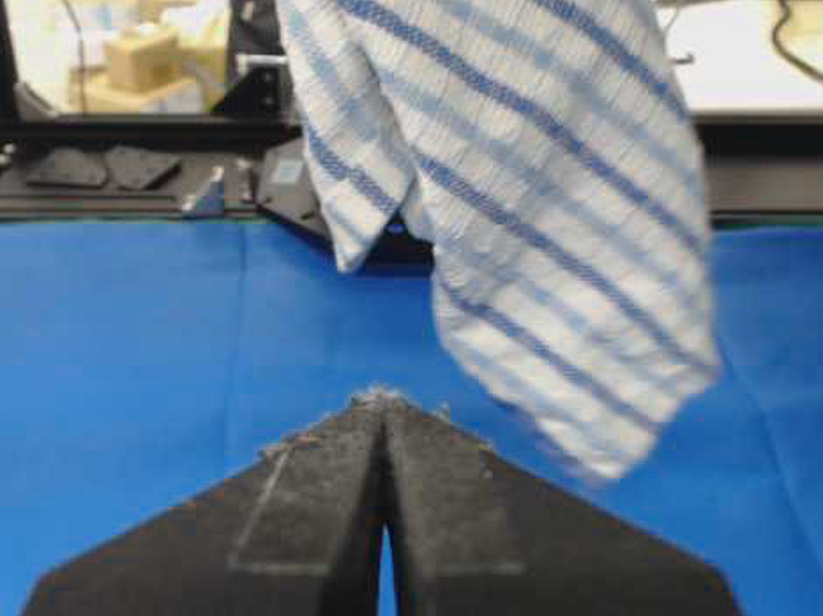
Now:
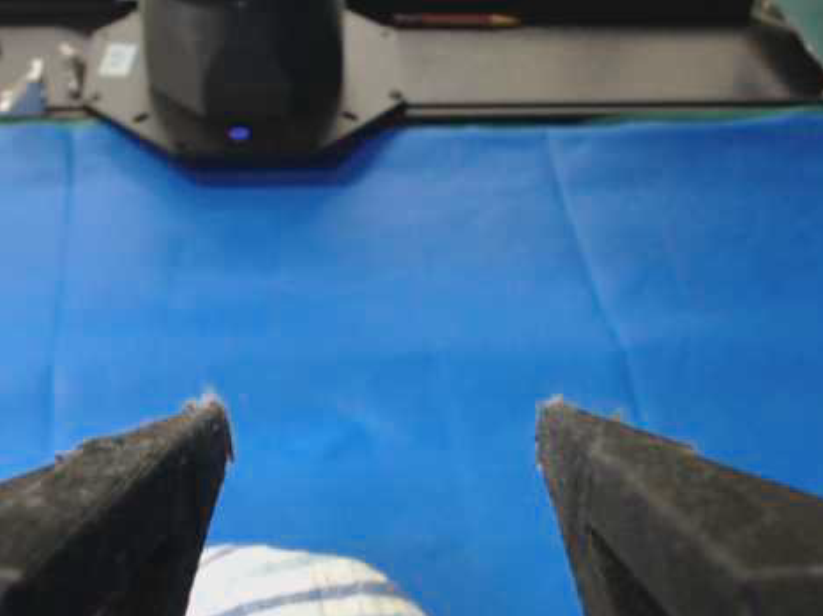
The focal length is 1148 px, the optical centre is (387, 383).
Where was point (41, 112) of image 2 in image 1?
[220, 211]
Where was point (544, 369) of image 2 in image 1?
[685, 429]
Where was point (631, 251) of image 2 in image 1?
[766, 333]
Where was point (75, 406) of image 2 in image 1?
[246, 445]
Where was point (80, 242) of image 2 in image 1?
[251, 316]
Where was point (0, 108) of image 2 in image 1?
[184, 208]
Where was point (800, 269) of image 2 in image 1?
out of view
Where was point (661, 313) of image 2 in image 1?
[797, 385]
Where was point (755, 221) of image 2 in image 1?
out of view
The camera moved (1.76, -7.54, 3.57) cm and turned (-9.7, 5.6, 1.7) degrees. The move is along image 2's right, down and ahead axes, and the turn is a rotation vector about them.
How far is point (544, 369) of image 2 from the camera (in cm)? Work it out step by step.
In image 1: (685, 429)
Lens distortion: small
Without the rotation = (685, 429) rotated by (9.7, -5.6, -1.7) degrees = (568, 228)
Shift in y = 228 − 369 = -141 px
Pixels from centre = 228 − 383 = -155 px
Depth = (focal length × move down − pixels from centre × move ahead) / shift = (1148 × (-7.54) − (-155) × 3.57) / (-141) = (-8655.92 − (-553.35)) / (-141) = -8102.57 / (-141) = 57.5 cm
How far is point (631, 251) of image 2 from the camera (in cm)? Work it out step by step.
In image 1: (766, 333)
Lens distortion: small
Without the rotation = (766, 333) rotated by (9.7, -5.6, -1.7) degrees = (647, 129)
Shift in y = 129 − 251 = -122 px
Pixels from centre = 129 − 383 = -254 px
Depth = (focal length × move down − pixels from centre × move ahead) / shift = (1148 × (-7.54) − (-254) × 3.57) / (-122) = (-8655.92 − (-906.78)) / (-122) = -7749.14 / (-122) = 63.5 cm
